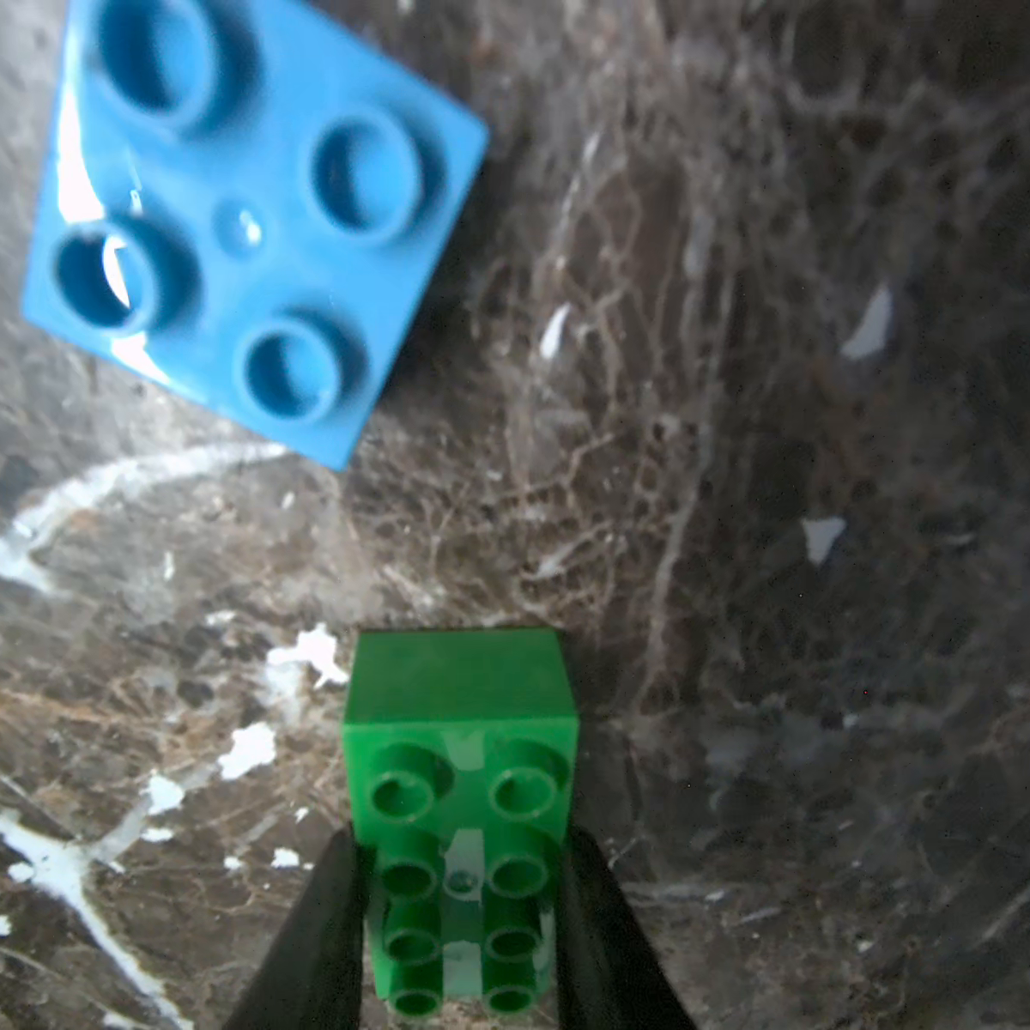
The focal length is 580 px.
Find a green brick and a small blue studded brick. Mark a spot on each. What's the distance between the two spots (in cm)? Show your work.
Green brick: pixel (460, 717), depth ≈ 7.8 cm
Small blue studded brick: pixel (260, 166), depth ≈ 4.9 cm
Offset in the image plane ≈ 5.5 cm
Depth offset = 7.8 - 4.9 = 2.9 cm
Total distance = sqrt(offset in the image plane^2 + depth offset^2) = sqrt(5.5^2 + 2.9^2) = 6.2 cm
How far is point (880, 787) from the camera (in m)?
0.11
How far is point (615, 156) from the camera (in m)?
0.07
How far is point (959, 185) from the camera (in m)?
0.07
